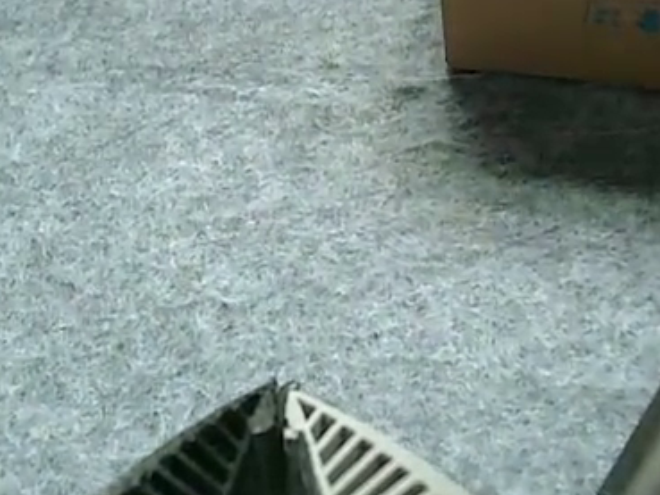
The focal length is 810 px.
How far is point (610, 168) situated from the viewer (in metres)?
0.19

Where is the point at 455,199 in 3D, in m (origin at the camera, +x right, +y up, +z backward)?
(0.030, 0.012, -0.196)

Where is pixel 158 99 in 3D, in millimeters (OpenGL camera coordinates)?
(-48, 41, -227)

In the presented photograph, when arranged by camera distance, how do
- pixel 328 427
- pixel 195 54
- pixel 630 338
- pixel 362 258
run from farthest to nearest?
pixel 195 54 → pixel 362 258 → pixel 630 338 → pixel 328 427

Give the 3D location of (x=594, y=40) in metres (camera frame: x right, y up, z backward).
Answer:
(0.060, 0.047, -0.185)

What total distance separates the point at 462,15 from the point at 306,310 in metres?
0.08

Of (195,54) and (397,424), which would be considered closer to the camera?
(397,424)

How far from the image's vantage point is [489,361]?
17.8 centimetres

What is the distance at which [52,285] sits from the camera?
209mm

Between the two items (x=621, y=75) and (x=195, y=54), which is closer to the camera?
(x=621, y=75)

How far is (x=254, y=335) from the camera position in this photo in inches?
7.55

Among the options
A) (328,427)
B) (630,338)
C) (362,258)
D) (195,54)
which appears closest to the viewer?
(328,427)

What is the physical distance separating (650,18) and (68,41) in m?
0.16

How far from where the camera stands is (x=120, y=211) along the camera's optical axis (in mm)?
214

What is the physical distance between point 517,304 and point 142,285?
93mm

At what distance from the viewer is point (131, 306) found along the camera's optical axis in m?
0.20

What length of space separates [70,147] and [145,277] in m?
0.05

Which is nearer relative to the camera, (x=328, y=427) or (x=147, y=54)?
(x=328, y=427)

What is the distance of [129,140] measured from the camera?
0.22 metres

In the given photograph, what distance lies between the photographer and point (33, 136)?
0.23 metres

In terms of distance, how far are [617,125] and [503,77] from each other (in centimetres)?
3.1

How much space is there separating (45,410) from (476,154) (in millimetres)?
122

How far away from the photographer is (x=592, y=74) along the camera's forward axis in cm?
19.6
